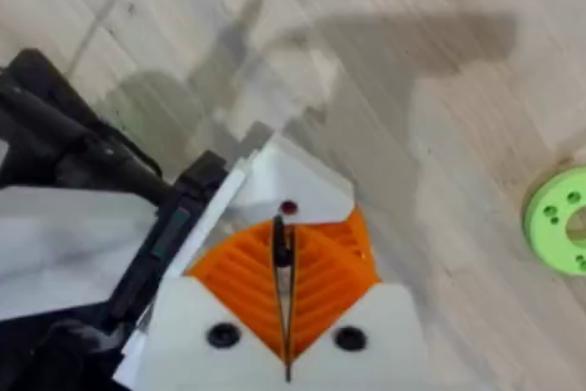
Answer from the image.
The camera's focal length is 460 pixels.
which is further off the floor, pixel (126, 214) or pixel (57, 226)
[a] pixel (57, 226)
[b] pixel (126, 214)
a
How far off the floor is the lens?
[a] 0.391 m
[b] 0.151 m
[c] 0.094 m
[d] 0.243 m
a
